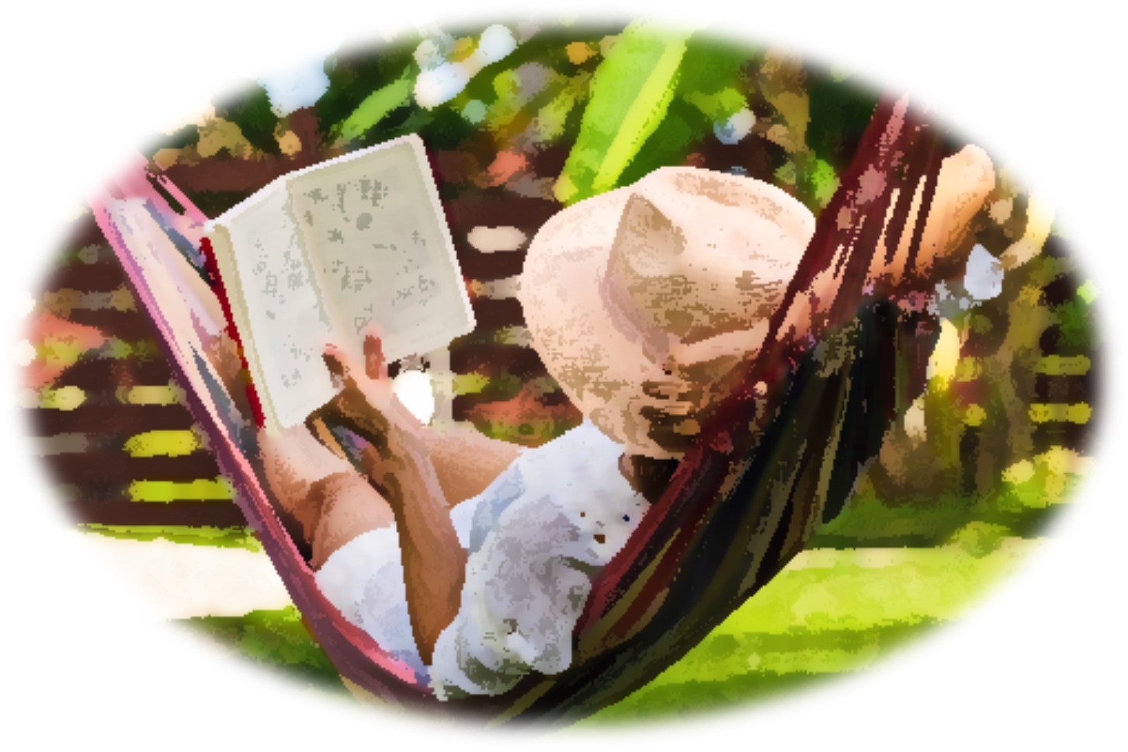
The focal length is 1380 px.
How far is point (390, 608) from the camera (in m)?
1.523
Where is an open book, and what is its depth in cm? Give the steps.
Pixel: (338, 271)
Edge pixels: (247, 366), (430, 169)
Size in the image = √((430 − 247)² + (366 − 169)²) = 269 px
Physical size ≈ 26.8 cm
Depth = focal length × physical size / size in the image = 1380 × 26.8 / 269 = 137.5 cm
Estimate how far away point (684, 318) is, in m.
1.297
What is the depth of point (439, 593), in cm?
138.3
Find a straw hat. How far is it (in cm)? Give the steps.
Pixel: (654, 283)
Edge pixels: (544, 361), (783, 192)
Size in the image = √((783 − 544)² + (361 − 192)²) = 293 px
Physical size ≈ 28.0 cm
Depth = focal length × physical size / size in the image = 1380 × 28.0 / 293 = 131.9 cm
